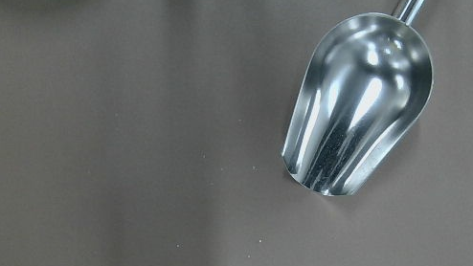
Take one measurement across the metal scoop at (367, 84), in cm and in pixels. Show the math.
Physical size ≈ 16.3 cm
Edge pixels: (326, 194), (398, 2)
Size in the image = √((398 − 326)² + (194 − 2)²) = 205 px
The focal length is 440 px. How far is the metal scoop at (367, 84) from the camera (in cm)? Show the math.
Distance from the camera = focal length × physical size ÷ size in the image = 440 × 16.3 ÷ 205 = 35.0 cm
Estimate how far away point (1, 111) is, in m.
0.38
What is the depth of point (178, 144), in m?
0.38
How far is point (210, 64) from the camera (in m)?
0.38
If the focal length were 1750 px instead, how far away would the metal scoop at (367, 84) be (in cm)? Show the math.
Distance from the camera = focal length × physical size ÷ size in the image = 1750 × 16.3 ÷ 205 = 139.1 cm
